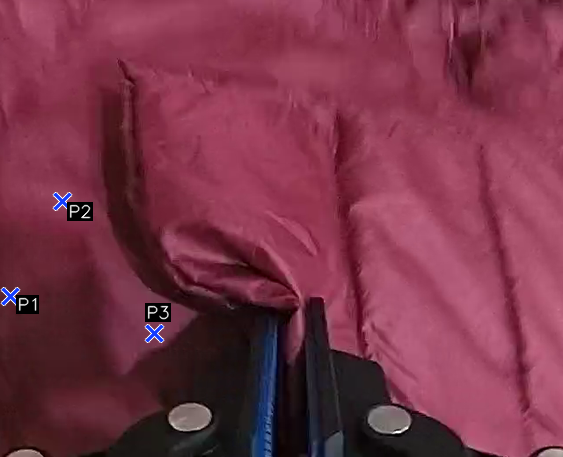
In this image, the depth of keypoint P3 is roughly 11.4 cm.
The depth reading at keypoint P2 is 12.5 cm.
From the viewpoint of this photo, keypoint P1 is 11.5 cm away.
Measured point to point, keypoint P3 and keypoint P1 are 3.6 cm apart.
